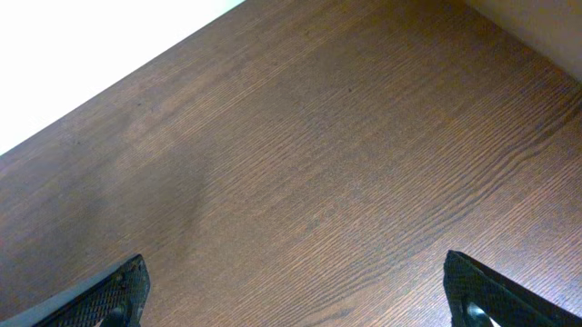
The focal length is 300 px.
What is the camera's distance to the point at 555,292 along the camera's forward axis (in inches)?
10.62

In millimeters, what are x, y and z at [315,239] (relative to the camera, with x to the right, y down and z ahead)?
(28, 82, 313)

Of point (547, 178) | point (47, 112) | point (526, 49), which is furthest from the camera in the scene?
point (47, 112)

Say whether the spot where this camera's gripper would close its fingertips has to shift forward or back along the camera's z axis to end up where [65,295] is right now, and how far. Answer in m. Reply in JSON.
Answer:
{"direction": "back", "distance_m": 0.028}

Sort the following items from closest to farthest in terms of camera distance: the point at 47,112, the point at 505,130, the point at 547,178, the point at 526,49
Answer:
the point at 547,178 → the point at 505,130 → the point at 526,49 → the point at 47,112

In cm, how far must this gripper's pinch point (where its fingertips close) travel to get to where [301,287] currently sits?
22.3

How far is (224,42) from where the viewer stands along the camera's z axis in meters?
0.43

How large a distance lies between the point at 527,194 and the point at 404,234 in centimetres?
13.5

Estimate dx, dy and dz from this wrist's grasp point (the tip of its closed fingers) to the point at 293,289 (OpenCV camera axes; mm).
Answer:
(5, 94, 203)

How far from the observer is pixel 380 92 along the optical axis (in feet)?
1.20

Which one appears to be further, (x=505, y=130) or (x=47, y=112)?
(x=47, y=112)

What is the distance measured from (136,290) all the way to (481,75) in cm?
41.5

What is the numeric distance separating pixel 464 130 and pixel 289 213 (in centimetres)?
22.1

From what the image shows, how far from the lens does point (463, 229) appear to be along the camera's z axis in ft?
0.98

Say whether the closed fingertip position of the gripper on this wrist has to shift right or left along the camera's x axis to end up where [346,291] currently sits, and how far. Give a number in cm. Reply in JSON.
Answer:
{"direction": "right", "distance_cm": 5.8}

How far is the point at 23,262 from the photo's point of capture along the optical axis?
0.34 metres

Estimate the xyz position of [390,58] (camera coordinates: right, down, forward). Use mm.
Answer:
(133, -135, 382)

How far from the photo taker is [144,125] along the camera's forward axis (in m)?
0.39

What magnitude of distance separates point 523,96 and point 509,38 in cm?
8.6

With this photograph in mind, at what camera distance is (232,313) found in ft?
0.97

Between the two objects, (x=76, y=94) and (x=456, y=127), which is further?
(x=76, y=94)

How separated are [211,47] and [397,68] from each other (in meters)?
0.26

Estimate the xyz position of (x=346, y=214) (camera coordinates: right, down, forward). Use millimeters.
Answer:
(62, 57, 318)

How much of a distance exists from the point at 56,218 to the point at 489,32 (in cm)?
59.5

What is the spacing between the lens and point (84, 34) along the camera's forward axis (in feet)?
1.15

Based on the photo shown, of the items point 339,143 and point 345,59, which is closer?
point 339,143

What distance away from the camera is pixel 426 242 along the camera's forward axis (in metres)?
0.30
